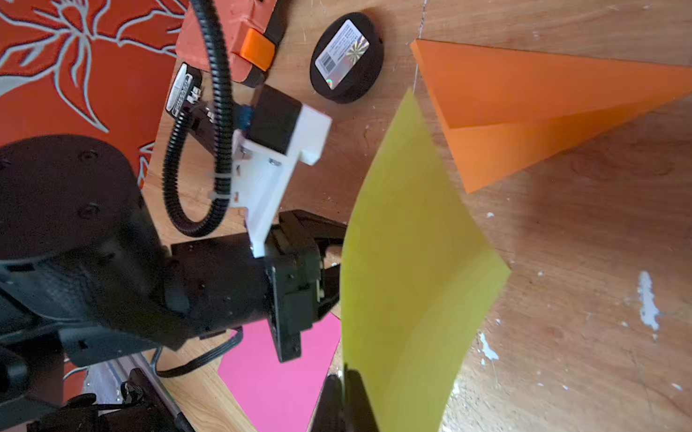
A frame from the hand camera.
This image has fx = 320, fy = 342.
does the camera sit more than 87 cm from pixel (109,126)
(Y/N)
N

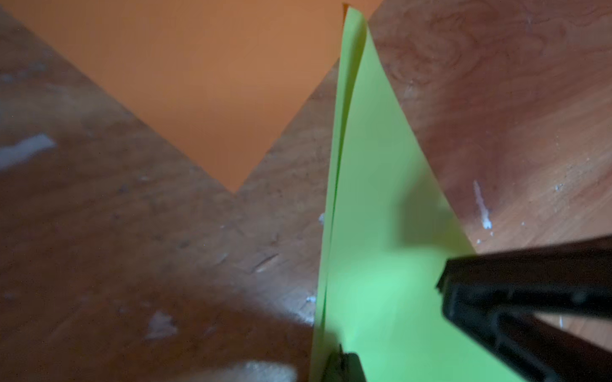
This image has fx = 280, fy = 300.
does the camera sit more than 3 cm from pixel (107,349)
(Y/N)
Y

